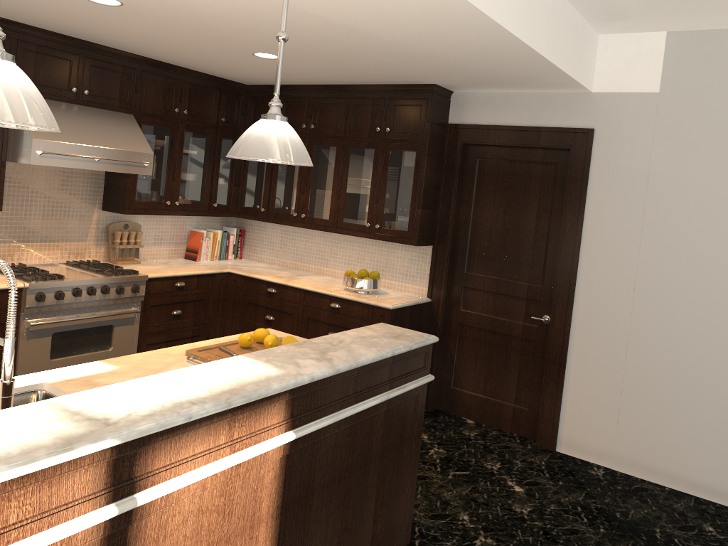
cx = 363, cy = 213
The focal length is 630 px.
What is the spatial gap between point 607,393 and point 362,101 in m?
2.88

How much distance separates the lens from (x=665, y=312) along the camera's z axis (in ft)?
13.6

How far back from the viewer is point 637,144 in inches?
169

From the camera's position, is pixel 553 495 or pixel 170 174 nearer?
pixel 553 495

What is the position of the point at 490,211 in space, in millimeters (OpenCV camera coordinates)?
(1002, -17, 4955)

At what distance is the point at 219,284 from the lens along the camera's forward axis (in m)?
5.46

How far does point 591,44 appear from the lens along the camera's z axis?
4.31 meters

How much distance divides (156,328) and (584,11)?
3.87 metres

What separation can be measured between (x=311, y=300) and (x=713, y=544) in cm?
305

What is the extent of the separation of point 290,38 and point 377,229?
1.85 meters

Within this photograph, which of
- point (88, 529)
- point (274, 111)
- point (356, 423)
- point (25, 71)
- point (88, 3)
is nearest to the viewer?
point (88, 529)

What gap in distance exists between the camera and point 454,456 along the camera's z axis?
14.0ft

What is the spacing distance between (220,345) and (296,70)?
2.55 m

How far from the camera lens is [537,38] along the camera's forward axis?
135 inches

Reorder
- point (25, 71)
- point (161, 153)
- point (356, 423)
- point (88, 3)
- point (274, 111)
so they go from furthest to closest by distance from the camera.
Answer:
point (161, 153)
point (25, 71)
point (88, 3)
point (356, 423)
point (274, 111)

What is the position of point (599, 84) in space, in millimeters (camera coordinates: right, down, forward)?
(1664, -914, 4431)

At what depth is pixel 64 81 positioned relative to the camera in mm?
4447

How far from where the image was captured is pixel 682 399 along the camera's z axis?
409cm

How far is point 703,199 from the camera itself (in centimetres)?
405

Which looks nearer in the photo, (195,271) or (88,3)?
(88,3)

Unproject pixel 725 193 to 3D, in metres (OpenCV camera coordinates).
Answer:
(2.29, -0.13, 3.98)

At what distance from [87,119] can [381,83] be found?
7.29ft

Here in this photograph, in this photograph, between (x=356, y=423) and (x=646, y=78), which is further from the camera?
(x=646, y=78)
